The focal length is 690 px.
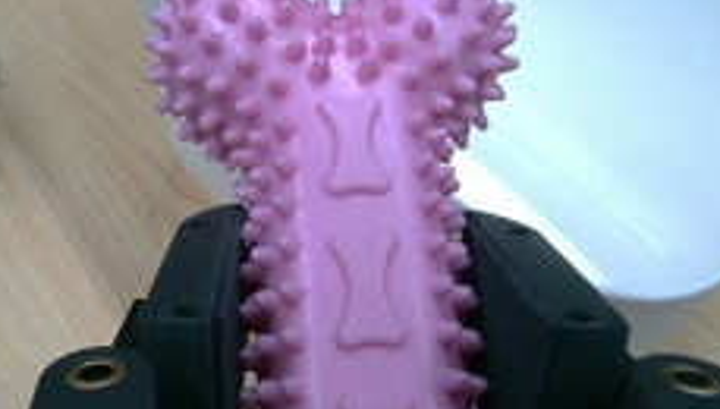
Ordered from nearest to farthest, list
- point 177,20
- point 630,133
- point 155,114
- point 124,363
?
1. point 124,363
2. point 177,20
3. point 630,133
4. point 155,114

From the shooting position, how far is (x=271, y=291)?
90mm

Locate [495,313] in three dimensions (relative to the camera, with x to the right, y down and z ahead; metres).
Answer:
(0.017, 0.014, 0.090)

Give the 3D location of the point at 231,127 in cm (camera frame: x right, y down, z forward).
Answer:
(-2.1, -1.2, 11.0)

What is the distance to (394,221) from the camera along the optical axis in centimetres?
9.6

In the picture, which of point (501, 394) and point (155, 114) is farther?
point (155, 114)

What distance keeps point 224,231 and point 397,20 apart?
0.05m

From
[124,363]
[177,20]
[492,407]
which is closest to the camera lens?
[124,363]

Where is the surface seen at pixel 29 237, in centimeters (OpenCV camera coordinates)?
(-16.6, 1.6, 33.0)

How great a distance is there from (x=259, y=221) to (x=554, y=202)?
0.29 meters

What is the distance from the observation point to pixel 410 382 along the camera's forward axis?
0.08m

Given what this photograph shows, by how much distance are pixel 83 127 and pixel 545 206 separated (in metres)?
0.26

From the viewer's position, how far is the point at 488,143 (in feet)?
1.26

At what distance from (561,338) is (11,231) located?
0.33m

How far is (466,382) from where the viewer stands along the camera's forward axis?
0.09 m

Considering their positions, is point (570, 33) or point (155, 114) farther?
point (155, 114)

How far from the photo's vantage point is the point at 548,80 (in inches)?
14.20

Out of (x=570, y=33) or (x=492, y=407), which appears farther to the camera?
(x=570, y=33)

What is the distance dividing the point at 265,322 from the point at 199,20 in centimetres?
5.4

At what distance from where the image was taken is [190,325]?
0.07 metres

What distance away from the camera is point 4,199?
0.34 meters

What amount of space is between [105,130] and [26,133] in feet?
0.15

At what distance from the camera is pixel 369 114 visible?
0.348 feet
